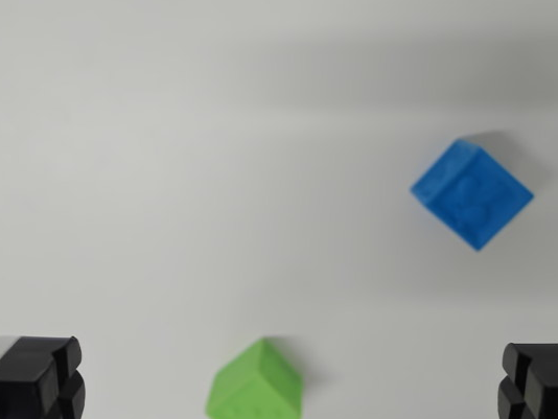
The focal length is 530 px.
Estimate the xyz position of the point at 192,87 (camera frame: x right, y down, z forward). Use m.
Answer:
(-0.065, -0.093, 0.408)

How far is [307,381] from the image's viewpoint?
46.2cm

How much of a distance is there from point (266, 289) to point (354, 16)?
226 millimetres

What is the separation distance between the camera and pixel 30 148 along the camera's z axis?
1.397 ft

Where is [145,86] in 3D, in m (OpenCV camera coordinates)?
(-0.101, -0.094, 0.410)

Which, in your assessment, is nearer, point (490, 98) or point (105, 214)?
point (490, 98)

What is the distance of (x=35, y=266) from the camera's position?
17.67 inches

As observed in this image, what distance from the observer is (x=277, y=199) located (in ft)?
1.39

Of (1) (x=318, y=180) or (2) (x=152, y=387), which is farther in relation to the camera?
(2) (x=152, y=387)

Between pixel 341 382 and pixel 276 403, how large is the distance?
0.252ft

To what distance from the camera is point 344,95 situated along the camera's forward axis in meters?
0.40

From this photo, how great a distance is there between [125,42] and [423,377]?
365mm

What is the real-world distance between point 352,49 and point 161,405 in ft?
1.12

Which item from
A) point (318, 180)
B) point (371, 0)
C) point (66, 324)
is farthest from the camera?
point (66, 324)

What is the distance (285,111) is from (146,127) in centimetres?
10.9

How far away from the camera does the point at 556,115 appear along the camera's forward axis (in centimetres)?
39.8

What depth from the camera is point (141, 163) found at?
0.42m

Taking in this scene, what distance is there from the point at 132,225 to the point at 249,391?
6.37 inches

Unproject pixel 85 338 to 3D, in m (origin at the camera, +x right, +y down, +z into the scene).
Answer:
(-0.165, 0.110, 0.462)

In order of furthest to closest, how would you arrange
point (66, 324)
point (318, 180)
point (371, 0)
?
point (66, 324) > point (318, 180) > point (371, 0)

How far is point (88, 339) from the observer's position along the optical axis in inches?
18.19

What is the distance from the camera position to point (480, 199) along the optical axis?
369 mm
